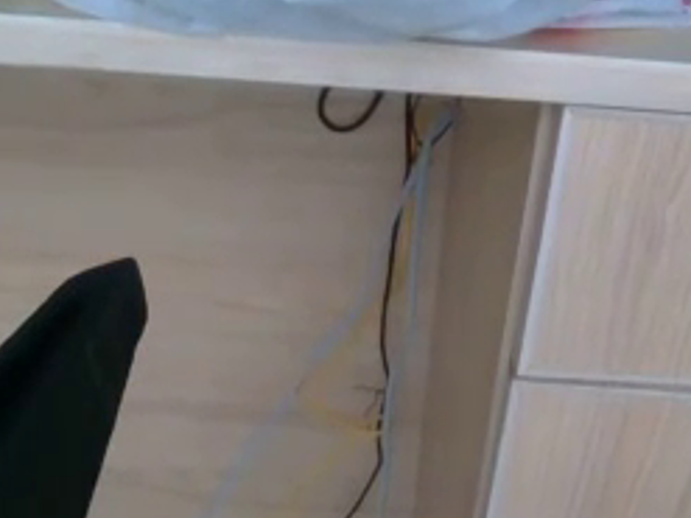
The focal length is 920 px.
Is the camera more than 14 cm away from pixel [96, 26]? Yes
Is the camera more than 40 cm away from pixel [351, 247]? Yes
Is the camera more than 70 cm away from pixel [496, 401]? No
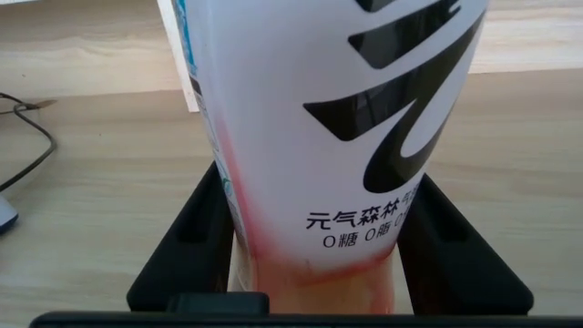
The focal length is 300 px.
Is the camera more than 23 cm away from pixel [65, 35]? Yes
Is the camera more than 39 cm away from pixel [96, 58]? Yes
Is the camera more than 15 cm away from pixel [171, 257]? No
